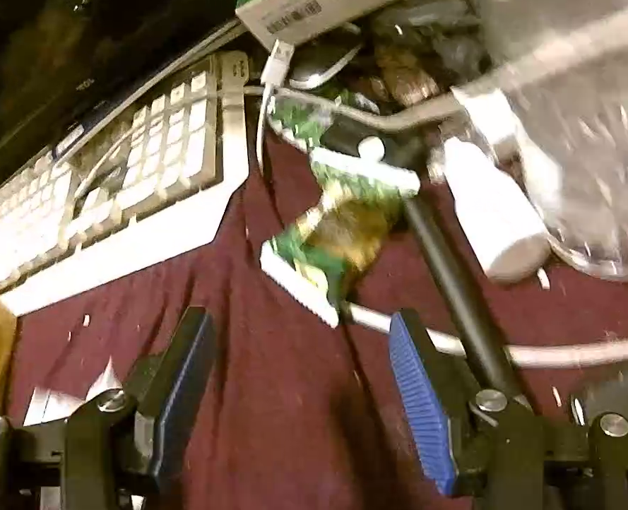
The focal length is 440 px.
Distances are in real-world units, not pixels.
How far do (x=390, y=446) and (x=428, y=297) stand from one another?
56 mm

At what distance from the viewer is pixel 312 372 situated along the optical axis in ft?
0.54

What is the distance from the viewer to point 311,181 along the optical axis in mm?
217

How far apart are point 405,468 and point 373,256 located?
0.09 meters

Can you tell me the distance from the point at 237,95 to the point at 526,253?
212mm

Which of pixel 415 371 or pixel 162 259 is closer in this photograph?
pixel 415 371

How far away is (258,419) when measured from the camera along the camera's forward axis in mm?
164

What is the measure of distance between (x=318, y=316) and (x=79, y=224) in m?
0.20

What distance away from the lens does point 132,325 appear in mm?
229

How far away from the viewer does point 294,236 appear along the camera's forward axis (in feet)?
0.60

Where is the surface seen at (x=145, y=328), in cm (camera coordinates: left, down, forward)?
(9.1, 4.2, 22.3)

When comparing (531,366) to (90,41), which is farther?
(90,41)

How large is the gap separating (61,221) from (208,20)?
19.2 cm

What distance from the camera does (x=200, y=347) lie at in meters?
0.10

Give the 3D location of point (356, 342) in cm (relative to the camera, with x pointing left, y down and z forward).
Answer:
(-1.6, 3.4, 16.3)

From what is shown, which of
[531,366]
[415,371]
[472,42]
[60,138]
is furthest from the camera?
[60,138]

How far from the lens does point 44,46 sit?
0.896ft

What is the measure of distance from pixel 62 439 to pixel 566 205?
148 millimetres

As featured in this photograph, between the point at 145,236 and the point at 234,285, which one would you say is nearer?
the point at 234,285

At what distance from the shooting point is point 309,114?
0.23 m

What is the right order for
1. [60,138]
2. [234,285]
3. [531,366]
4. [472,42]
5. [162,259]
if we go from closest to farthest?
[531,366] < [472,42] < [234,285] < [162,259] < [60,138]

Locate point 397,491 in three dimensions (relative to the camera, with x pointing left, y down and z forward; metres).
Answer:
(-0.027, 0.078, 0.125)

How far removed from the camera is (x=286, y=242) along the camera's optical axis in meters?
0.18
